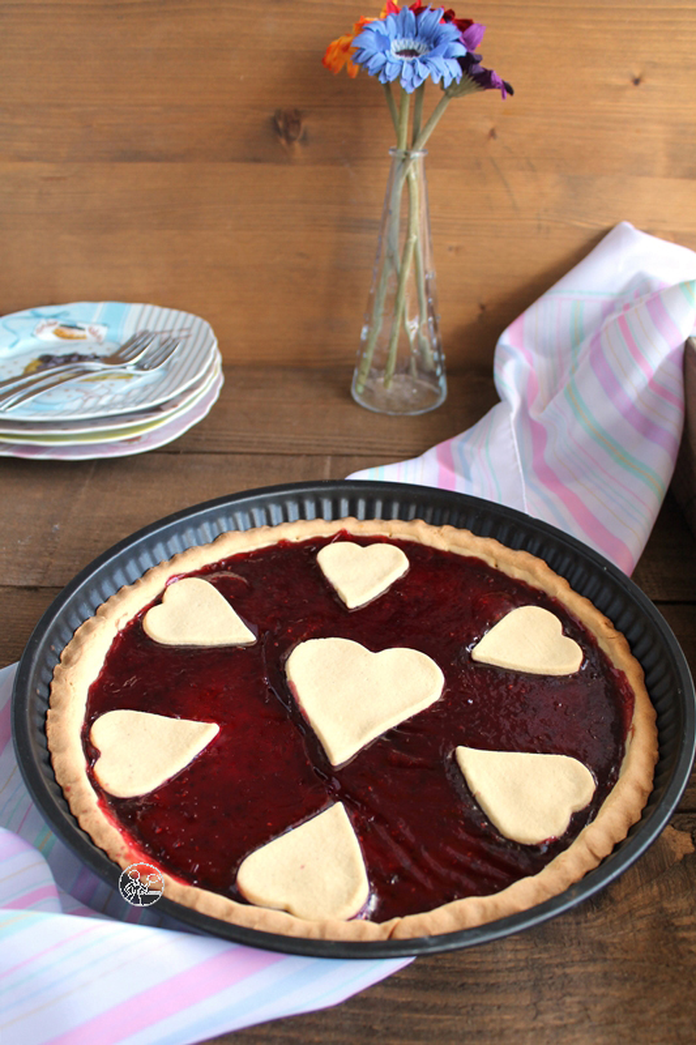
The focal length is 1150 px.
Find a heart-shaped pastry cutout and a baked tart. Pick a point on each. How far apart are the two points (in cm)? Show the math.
Heart-shaped pastry cutout: at (359, 690), depth ≈ 51.4 cm
Baked tart: at (355, 728), depth ≈ 49.8 cm
Gap across the image ≈ 1.4 cm
Depth gap = 51.4 - 49.8 = 1.6 cm
Distance = sqrt(gap across the image^2 + depth gap^2) = sqrt(1.4^2 + 1.6^2) = 2.1 cm
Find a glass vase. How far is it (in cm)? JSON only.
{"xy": [401, 303], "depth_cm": 71.8}
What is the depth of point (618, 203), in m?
0.732
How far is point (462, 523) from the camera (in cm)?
61.3
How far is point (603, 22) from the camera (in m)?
0.678
